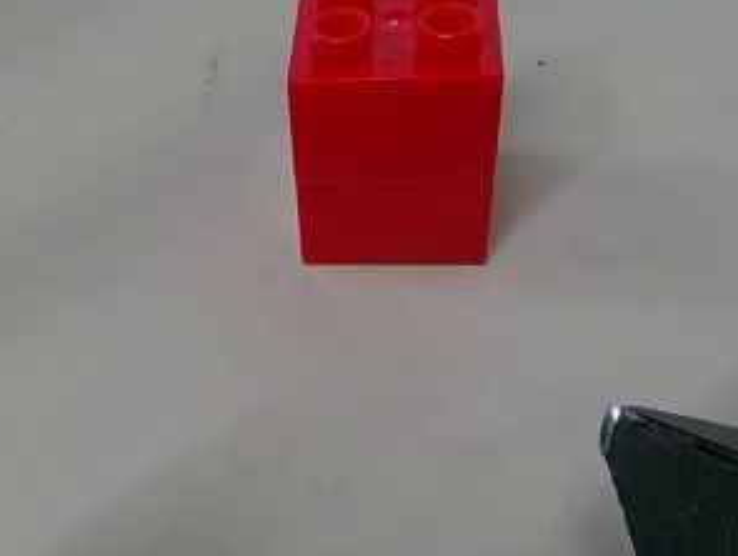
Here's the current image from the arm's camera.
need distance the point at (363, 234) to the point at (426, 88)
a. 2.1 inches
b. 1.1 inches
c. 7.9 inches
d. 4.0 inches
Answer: b
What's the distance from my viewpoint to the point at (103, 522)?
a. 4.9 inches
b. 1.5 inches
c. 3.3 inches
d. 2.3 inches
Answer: a
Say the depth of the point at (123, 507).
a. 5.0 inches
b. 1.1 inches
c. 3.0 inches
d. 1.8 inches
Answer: a
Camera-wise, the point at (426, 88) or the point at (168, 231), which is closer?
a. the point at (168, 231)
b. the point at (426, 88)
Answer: b
